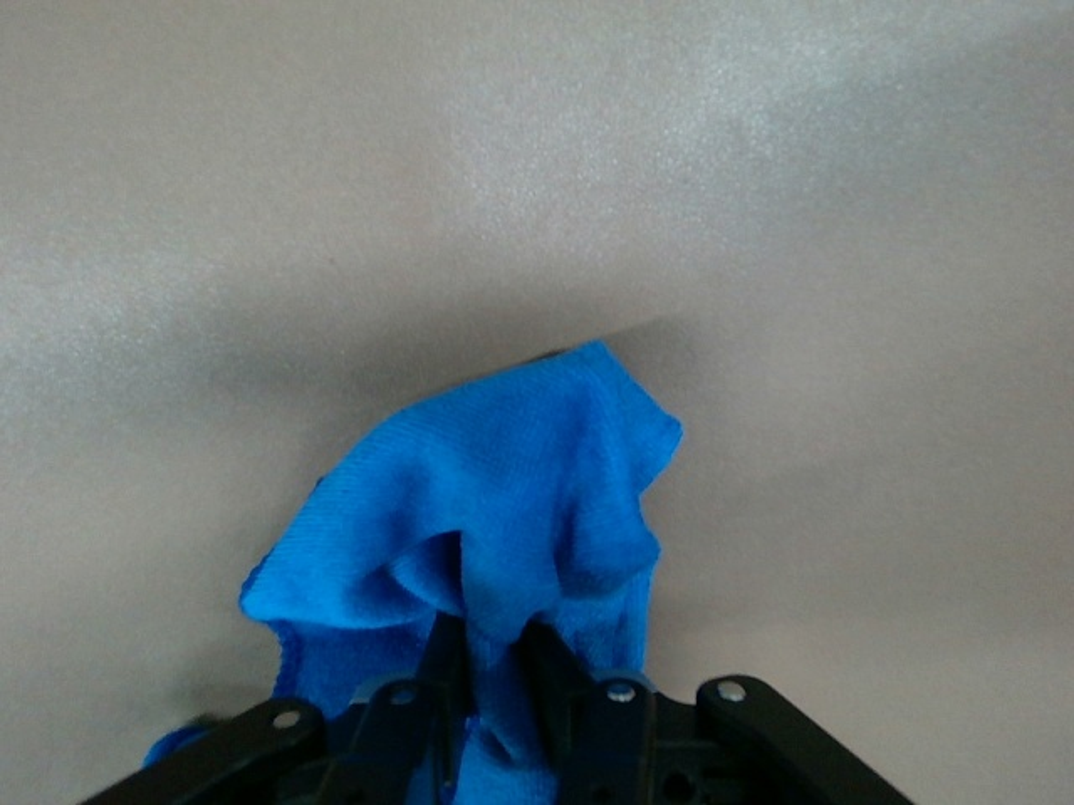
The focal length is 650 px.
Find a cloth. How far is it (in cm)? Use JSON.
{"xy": [487, 507], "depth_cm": 13.3}
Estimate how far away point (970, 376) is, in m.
0.148
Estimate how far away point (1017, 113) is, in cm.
13.4
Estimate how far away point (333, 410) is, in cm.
14.9
